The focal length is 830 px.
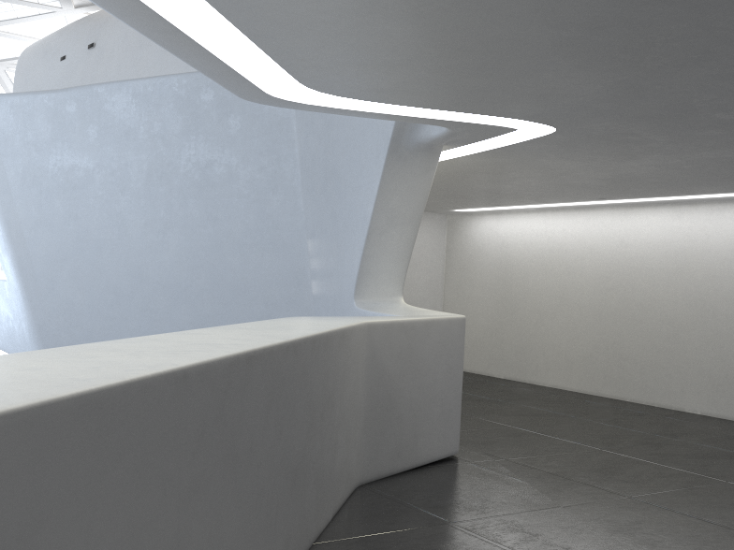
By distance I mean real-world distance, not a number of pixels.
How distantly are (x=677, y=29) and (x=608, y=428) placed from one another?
27.7 feet

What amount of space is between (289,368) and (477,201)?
1246 centimetres

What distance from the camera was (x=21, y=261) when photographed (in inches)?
706

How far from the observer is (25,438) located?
250 cm

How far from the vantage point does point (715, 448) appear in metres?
11.6

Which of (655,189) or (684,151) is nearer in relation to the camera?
(684,151)

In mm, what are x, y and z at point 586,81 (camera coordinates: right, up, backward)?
(1861, 1639, -7033)

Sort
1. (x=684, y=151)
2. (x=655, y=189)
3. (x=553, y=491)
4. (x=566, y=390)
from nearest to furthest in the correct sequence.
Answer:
(x=553, y=491), (x=684, y=151), (x=655, y=189), (x=566, y=390)

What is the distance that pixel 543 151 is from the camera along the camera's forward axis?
1073 cm

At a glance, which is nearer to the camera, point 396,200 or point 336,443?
point 336,443

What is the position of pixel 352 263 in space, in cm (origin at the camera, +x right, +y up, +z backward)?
(-21, 17, -1206)

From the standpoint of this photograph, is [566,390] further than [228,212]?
Yes

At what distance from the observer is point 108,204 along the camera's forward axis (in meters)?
16.6

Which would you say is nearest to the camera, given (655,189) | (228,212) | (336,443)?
(336,443)

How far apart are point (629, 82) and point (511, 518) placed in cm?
399

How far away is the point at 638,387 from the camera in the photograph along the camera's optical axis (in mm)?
15978

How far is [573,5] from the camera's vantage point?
16.6 feet

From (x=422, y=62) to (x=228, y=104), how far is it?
30.4 ft

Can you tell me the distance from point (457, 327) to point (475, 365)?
33.0 ft

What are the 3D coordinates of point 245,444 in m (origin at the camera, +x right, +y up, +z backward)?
(-0.68, -0.95, -4.66)

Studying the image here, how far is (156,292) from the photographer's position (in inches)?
624

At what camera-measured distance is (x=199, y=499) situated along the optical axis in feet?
13.1

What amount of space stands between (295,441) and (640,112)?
15.8 ft
